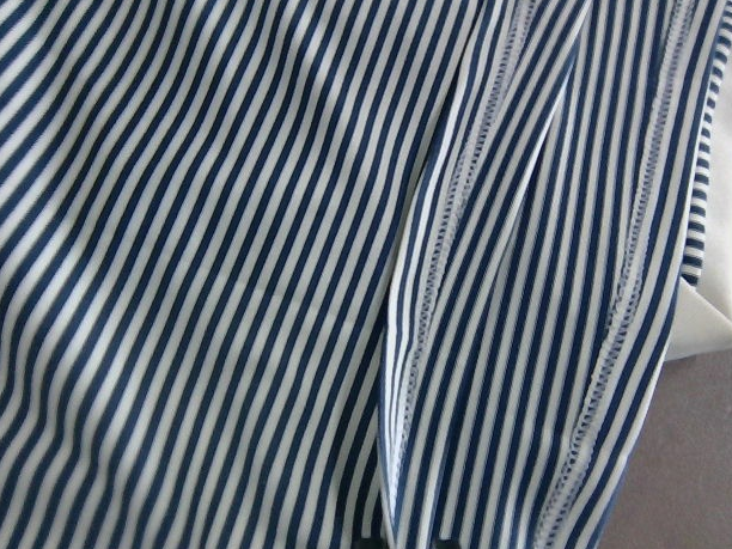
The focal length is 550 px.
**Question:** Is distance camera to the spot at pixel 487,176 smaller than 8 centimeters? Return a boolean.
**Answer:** false

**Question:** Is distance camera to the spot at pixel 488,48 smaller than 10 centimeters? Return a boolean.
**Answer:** false

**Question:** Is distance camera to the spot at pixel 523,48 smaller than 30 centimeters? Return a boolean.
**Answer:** true

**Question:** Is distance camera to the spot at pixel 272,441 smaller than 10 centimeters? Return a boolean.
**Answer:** false

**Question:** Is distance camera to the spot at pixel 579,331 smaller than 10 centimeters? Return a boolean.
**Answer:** false

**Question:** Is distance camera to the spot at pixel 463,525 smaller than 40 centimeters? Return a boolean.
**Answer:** true

